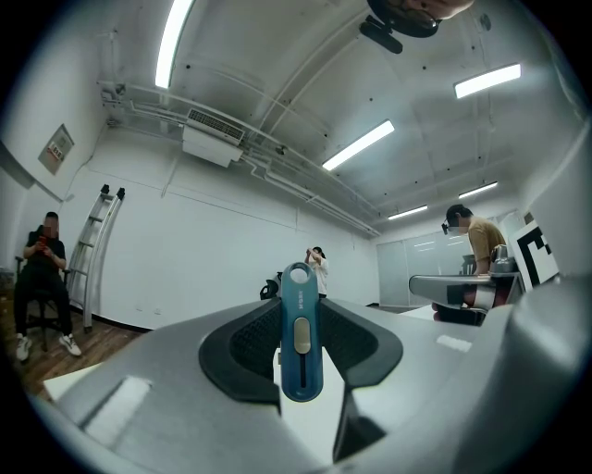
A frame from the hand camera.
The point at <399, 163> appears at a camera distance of 1007 centimetres.
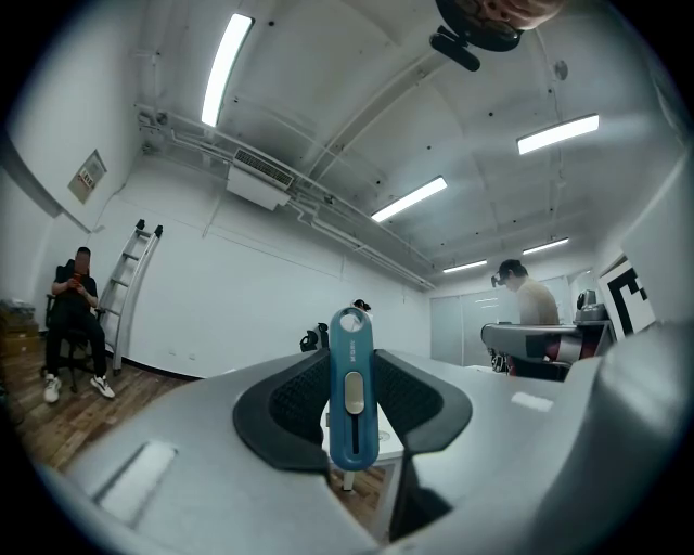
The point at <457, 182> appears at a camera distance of 893 centimetres.
